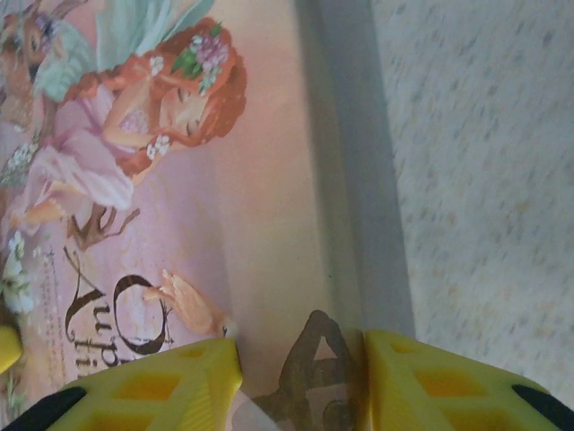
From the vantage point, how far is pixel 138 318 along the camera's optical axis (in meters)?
0.11

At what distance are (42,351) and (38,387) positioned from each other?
0.01 m

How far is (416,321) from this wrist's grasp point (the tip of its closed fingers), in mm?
78

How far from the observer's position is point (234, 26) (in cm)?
8.7

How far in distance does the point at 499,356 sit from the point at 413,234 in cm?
5.6

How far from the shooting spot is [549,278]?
0.411 feet

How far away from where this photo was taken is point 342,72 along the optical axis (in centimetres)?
16.3

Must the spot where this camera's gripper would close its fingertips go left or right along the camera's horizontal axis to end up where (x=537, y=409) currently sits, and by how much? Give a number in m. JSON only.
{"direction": "right", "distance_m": 0.039}

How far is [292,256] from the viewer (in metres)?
0.08

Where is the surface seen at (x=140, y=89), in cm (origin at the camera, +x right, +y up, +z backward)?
(-4.4, 3.9, -10.4)

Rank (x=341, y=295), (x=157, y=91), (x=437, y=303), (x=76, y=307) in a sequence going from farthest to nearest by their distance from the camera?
1. (x=437, y=303)
2. (x=76, y=307)
3. (x=157, y=91)
4. (x=341, y=295)

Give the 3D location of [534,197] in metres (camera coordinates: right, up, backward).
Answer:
(0.090, 0.008, -0.127)

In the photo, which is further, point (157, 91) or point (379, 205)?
point (379, 205)

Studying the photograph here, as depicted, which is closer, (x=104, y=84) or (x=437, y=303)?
(x=104, y=84)

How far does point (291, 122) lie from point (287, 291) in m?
0.04

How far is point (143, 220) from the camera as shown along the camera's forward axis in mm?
104

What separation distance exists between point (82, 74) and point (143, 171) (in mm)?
50

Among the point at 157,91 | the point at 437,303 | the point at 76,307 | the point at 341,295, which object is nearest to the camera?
the point at 341,295

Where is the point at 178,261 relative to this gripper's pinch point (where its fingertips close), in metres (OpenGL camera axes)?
(-0.032, 0.023, -0.004)

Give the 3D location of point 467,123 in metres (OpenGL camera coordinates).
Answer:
(0.071, 0.038, -0.137)

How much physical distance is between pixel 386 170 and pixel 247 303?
0.10 meters

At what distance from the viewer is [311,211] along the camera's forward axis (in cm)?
7.8

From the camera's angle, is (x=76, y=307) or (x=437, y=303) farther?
(x=437, y=303)

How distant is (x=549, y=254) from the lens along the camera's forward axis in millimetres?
125

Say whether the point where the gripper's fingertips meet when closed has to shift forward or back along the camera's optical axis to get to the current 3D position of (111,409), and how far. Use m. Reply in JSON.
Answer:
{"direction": "back", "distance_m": 0.034}

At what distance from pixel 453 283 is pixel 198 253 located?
0.10 metres

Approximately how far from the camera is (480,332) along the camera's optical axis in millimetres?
137
